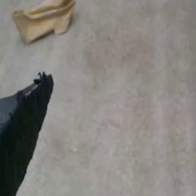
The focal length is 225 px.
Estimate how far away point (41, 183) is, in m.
0.44
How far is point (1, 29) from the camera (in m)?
0.73
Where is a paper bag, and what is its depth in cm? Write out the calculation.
Location: (44, 16)
Endpoints: (17, 28), (73, 11)
Apparent span = √((73 - 17)² + (28 - 11)²) = 59 px
True span ≈ 16.8 cm
Depth = focal length × true span / apparent span = 225 × 16.8 / 59 = 64.1 cm
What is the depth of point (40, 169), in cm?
46.0
